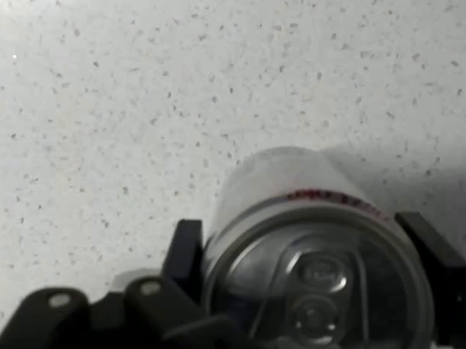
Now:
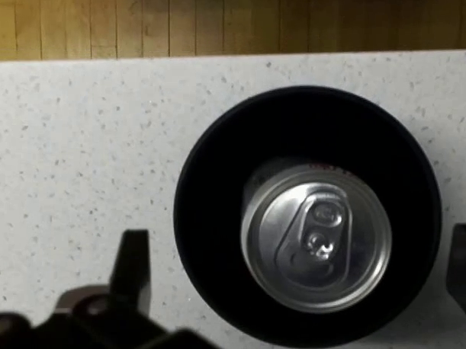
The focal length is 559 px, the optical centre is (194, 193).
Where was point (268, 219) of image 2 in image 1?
moved
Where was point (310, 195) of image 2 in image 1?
moved
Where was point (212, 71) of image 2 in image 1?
out of view
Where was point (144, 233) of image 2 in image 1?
on the gripper
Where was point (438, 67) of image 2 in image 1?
out of view
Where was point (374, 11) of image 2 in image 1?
out of view
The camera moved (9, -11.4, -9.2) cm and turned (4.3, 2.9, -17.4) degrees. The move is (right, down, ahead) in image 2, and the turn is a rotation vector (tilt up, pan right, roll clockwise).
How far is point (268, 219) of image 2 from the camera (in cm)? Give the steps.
Same point in image 1: it moved, so can't triangulate
Depth ≈ 24.4 cm
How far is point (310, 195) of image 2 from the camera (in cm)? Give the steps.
Same point in image 1: it moved, so can't triangulate
Depth ≈ 23.8 cm
